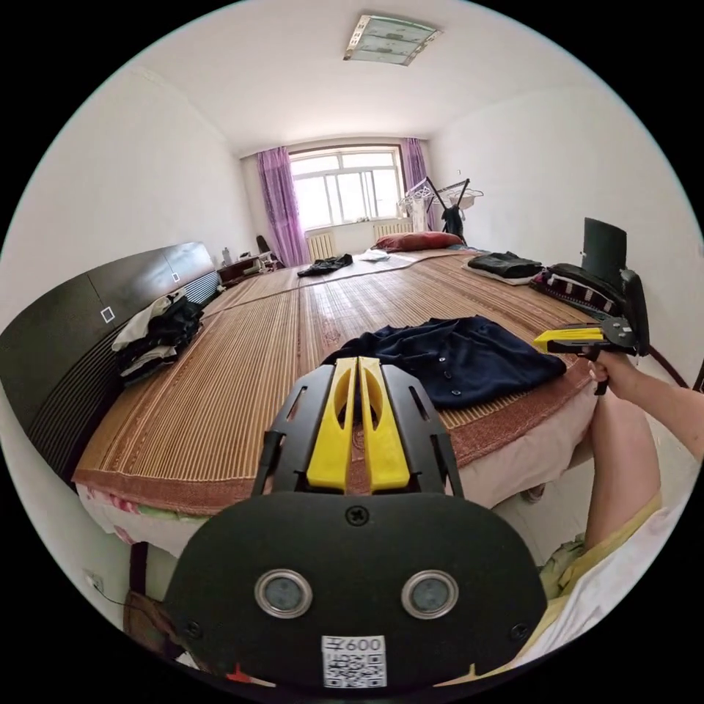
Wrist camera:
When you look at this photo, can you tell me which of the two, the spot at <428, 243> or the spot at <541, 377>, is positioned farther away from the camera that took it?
the spot at <428, 243>
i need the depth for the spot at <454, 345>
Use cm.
around 58 cm
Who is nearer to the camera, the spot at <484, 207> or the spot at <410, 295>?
the spot at <410, 295>
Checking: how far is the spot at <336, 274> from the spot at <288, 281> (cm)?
around 48 cm
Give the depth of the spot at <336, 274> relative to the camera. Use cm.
around 160 cm
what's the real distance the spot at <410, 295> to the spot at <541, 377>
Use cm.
around 74 cm
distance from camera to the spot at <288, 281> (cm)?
around 175 cm
